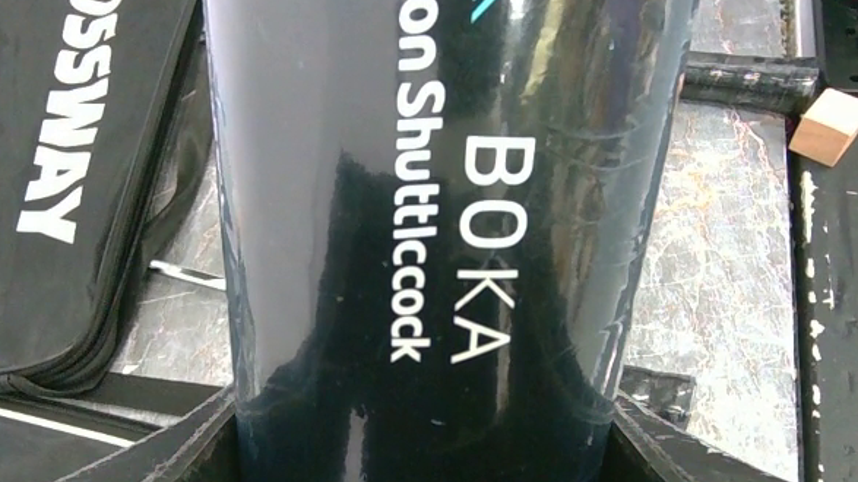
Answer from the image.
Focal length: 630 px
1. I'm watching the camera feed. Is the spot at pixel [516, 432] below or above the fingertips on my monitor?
Below
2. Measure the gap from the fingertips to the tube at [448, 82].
Roughly 9 centimeters
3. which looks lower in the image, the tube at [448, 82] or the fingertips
The fingertips
